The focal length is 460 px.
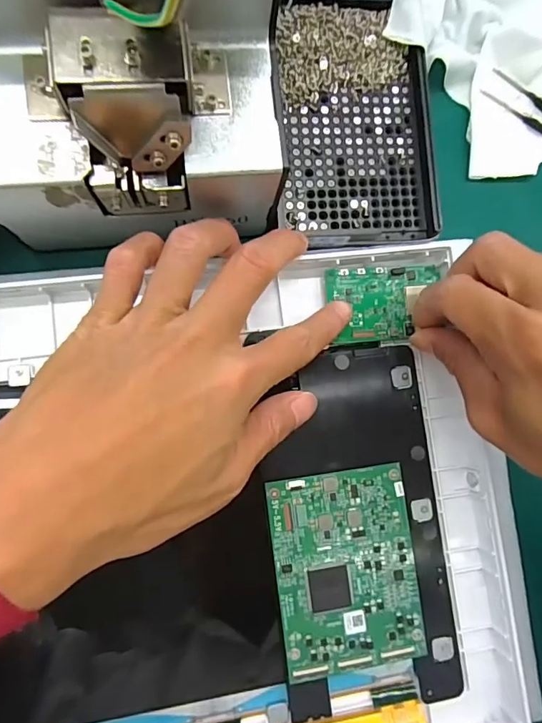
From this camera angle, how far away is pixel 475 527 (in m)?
0.252

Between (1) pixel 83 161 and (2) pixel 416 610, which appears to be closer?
(1) pixel 83 161

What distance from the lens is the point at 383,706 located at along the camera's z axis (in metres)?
0.232

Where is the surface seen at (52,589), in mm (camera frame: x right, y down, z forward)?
(-67, 70, 143)

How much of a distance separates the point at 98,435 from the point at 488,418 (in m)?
0.158

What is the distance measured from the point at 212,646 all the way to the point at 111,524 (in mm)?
292

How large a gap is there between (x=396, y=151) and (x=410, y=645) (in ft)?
0.851

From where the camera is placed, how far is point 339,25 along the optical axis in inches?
9.86

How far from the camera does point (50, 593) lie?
0.470 ft

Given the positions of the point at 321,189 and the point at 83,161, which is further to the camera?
the point at 321,189

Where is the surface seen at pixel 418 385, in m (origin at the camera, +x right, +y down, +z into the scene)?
(0.080, 0.013, 0.249)

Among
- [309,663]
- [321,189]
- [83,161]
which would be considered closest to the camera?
[83,161]

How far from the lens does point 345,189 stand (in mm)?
251

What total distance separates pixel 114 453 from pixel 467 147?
0.262 m

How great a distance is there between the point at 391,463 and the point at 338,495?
0.106 feet

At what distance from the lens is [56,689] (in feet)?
1.097

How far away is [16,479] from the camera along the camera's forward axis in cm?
13.9

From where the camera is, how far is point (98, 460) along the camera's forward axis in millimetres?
149

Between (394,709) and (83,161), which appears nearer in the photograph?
(83,161)

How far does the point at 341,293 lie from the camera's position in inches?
9.60

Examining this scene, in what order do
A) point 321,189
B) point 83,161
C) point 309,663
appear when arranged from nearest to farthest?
1. point 83,161
2. point 309,663
3. point 321,189

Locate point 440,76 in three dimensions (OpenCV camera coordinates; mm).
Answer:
(98, -165, 263)

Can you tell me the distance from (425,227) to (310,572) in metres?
0.193
